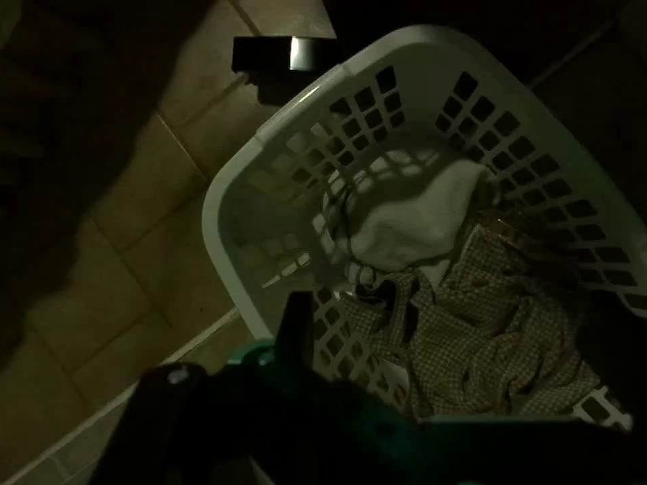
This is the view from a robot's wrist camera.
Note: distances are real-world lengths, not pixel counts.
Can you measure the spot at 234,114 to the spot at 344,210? About 64.8 centimeters.
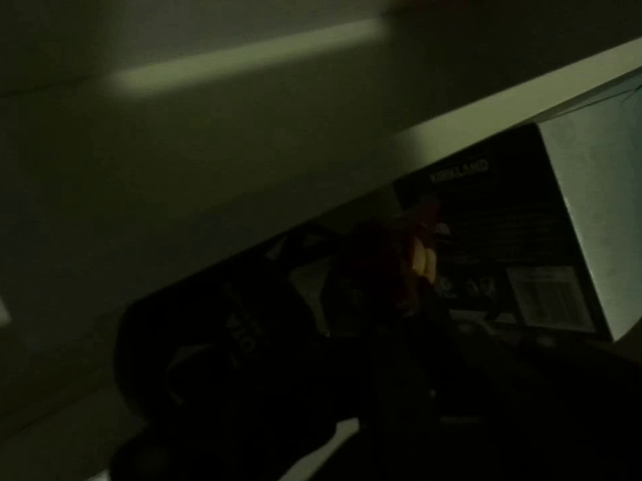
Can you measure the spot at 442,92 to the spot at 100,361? About 57.2 centimeters.
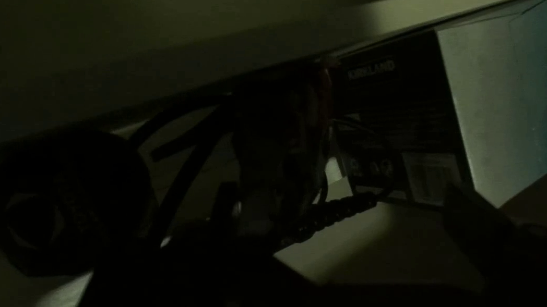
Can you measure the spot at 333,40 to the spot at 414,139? About 12.1 centimeters.
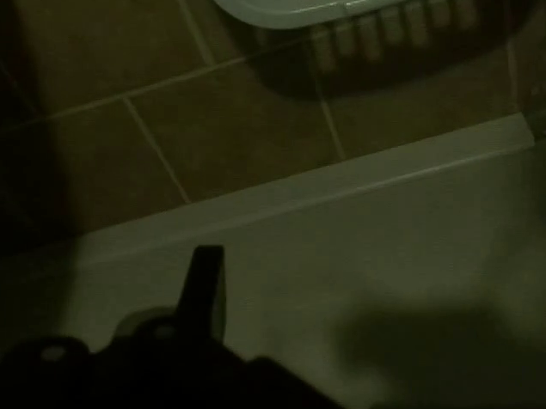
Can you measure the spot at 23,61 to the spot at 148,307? About 44.4 centimeters.
